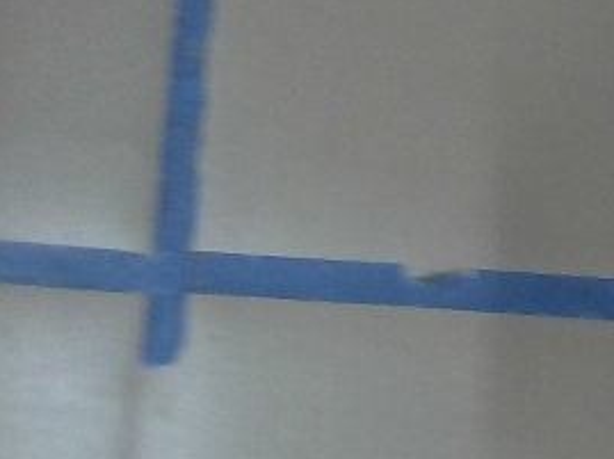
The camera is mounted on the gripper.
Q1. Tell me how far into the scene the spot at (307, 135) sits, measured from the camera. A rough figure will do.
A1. around 25 centimetres

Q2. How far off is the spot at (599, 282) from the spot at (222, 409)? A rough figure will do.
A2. around 9 centimetres

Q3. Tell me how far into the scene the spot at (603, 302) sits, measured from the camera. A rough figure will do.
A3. around 24 centimetres

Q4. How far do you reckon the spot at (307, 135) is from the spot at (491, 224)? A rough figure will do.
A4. around 5 centimetres

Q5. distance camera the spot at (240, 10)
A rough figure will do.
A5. around 25 centimetres

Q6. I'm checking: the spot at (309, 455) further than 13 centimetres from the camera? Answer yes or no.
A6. yes

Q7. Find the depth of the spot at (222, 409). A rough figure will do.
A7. around 25 centimetres

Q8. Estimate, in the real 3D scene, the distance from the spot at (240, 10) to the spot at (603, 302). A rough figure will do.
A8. around 11 centimetres

